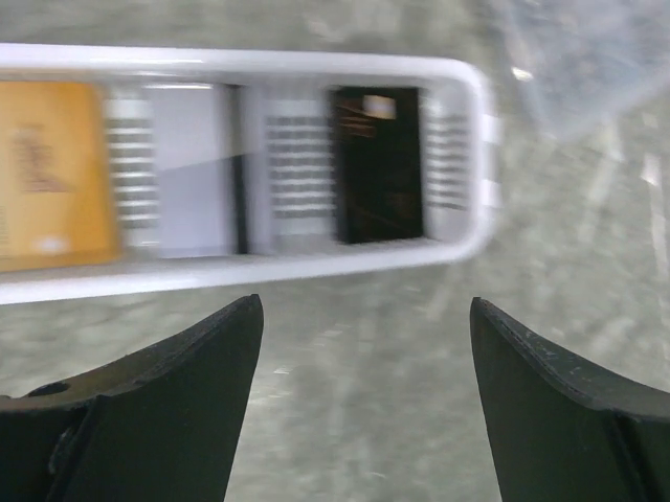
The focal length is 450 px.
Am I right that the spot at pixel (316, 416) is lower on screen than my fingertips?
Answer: yes
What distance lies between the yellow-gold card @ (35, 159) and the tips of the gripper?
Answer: 17.8 centimetres
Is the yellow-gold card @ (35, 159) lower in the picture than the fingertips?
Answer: no
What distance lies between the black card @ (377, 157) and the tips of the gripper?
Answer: 12.4 centimetres
